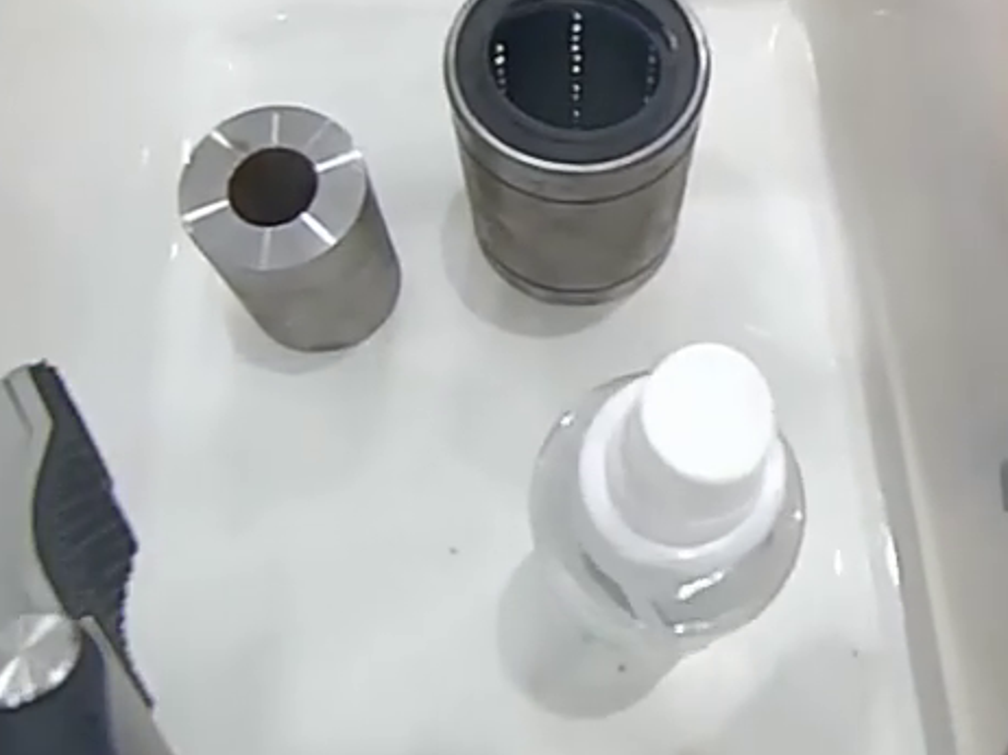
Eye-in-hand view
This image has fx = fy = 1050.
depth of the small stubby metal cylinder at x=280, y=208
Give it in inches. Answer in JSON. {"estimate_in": 8.7}
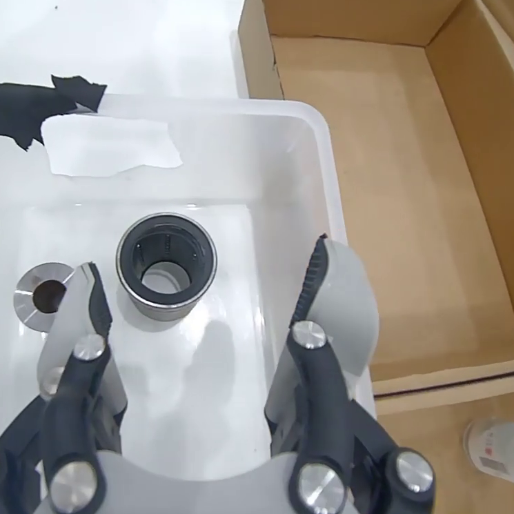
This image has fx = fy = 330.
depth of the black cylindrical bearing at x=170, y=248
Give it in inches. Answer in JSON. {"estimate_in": 7.6}
